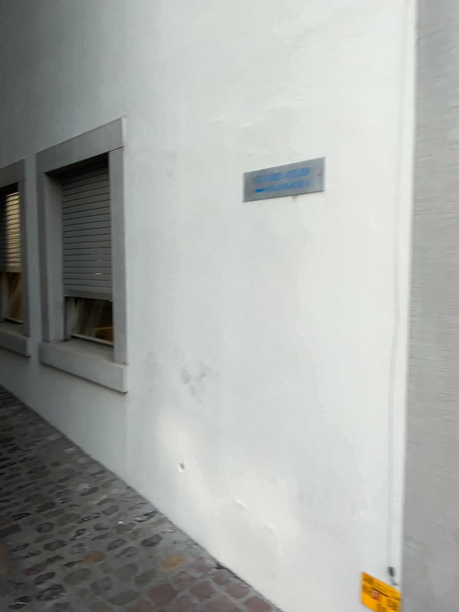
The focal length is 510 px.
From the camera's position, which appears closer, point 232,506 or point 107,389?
point 232,506

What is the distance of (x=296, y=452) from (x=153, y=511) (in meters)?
1.07

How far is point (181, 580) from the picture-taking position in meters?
2.09

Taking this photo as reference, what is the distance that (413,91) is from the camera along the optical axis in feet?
4.62

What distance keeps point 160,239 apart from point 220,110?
2.22 feet

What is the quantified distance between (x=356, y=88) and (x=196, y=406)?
1.44 meters

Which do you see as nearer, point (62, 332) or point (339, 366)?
point (339, 366)

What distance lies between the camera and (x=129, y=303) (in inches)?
104

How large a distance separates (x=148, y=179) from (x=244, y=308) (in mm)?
911

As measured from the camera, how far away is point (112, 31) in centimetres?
268

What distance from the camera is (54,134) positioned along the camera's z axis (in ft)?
10.7

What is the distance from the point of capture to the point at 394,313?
149cm

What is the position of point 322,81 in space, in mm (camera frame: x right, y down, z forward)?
(299, -721, 1646)

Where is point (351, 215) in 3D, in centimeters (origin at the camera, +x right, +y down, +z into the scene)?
(38, -28, 159)

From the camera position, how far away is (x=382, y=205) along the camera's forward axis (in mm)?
1501

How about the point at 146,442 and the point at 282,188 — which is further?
the point at 146,442

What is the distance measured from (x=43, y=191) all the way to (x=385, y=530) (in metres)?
3.06

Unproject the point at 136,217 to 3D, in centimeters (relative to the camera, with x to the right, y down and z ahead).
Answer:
(-48, -44, 258)

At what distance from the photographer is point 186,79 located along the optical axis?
7.25 ft

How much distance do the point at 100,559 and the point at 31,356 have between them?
202cm

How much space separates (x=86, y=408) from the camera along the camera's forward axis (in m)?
3.15

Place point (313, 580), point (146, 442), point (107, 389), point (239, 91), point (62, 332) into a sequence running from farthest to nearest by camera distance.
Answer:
point (62, 332)
point (107, 389)
point (146, 442)
point (239, 91)
point (313, 580)

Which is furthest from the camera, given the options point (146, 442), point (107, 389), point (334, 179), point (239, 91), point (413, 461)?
point (107, 389)
